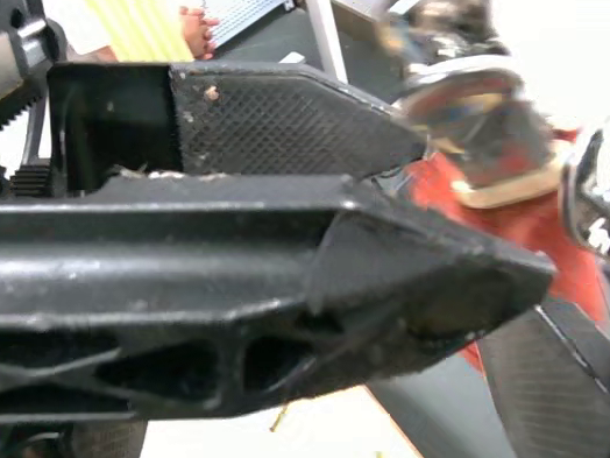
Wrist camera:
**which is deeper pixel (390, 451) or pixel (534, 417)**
pixel (390, 451)

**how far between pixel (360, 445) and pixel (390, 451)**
1.6 centimeters

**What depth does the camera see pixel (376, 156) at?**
8.5 centimeters

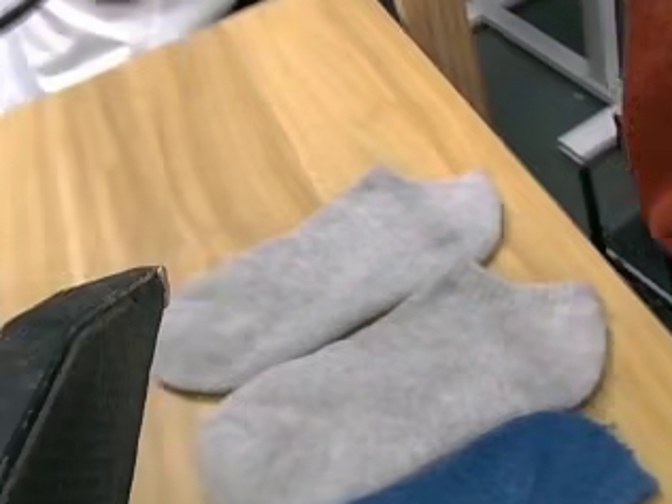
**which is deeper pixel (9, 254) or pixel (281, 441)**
pixel (9, 254)

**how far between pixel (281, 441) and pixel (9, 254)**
24.4 centimeters

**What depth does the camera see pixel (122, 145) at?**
57.1 centimeters

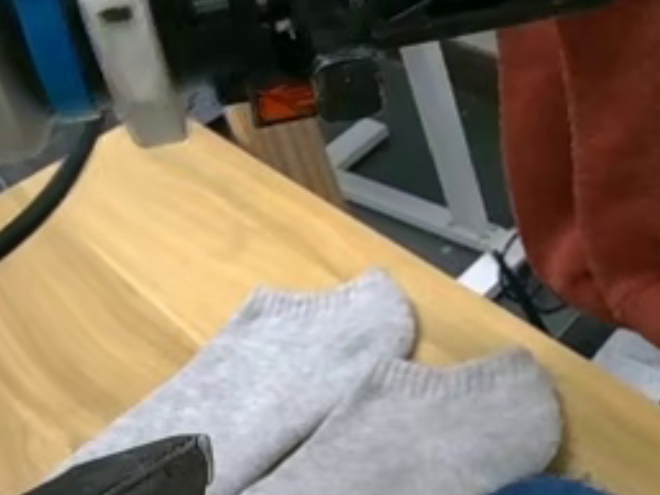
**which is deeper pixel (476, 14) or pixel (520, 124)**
pixel (520, 124)

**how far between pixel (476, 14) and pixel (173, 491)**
14.7 centimeters

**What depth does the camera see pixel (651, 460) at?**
34.8 centimeters

